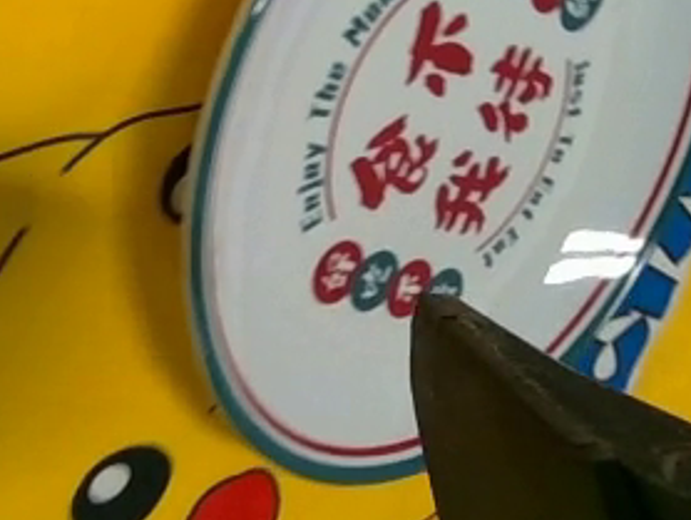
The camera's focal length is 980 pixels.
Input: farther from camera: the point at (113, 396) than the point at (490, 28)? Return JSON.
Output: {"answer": false}
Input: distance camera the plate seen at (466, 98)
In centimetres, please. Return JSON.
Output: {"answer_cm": 27.3}
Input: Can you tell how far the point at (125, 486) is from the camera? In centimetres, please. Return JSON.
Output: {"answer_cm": 24.9}
